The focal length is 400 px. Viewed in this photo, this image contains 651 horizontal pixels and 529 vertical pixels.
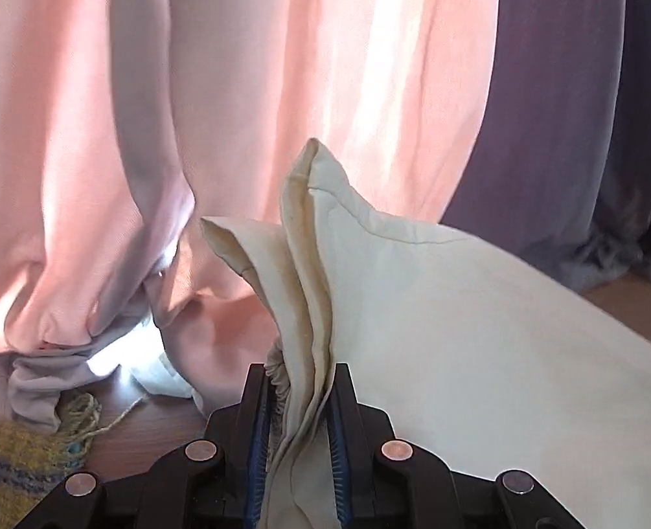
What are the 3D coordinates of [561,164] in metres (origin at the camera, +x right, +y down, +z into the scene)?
(0.265, -0.112, 0.382)

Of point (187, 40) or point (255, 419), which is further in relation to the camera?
point (187, 40)

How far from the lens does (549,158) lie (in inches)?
15.04

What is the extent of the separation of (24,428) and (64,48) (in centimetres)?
35.9

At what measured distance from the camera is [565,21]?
29.5 centimetres

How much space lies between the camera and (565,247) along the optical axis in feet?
1.699

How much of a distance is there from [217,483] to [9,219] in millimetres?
274

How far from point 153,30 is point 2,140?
0.129 m

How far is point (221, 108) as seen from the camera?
201 mm

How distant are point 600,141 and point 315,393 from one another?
44.5cm

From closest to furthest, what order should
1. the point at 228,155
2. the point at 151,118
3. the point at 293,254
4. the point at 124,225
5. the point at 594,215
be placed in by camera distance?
the point at 293,254, the point at 151,118, the point at 228,155, the point at 124,225, the point at 594,215

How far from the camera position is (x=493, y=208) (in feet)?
1.411

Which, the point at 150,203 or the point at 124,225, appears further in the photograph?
the point at 124,225

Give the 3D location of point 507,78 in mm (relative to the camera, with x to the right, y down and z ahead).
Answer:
(193, -193, 355)

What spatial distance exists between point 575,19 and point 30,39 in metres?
0.465

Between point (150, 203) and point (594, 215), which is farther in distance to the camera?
point (594, 215)

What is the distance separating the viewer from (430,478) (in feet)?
0.213

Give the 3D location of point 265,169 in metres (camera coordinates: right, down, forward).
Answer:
(-0.041, -0.066, 0.268)

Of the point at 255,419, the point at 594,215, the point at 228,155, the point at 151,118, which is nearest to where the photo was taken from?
the point at 255,419

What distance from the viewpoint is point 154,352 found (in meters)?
0.406

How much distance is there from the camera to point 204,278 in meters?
0.258

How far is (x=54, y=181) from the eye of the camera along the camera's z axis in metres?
0.255

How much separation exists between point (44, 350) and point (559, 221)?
612 mm
